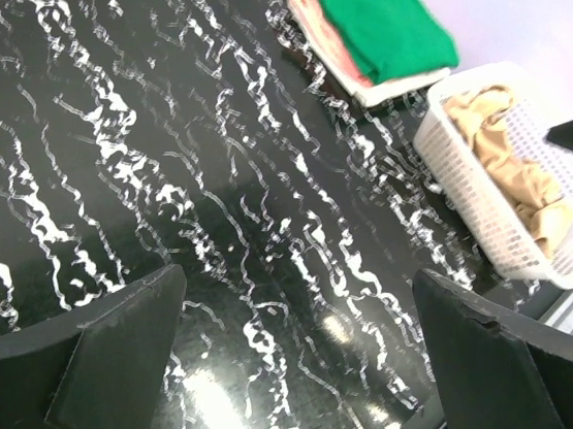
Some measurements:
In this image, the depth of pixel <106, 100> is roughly 510 millimeters.
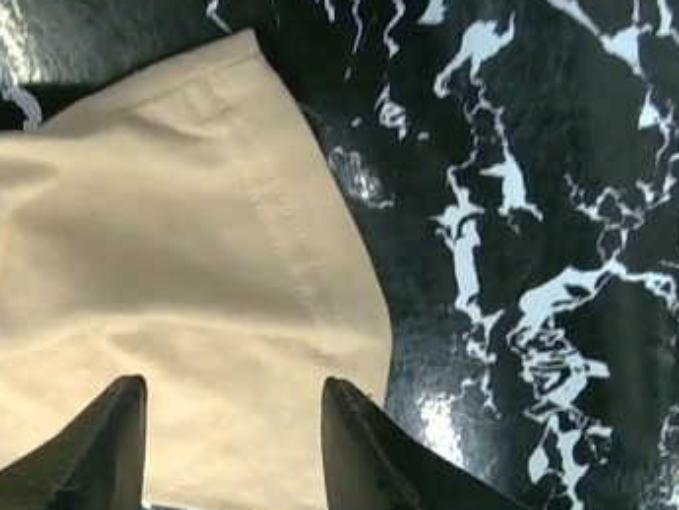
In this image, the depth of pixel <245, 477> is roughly 261 millimeters.
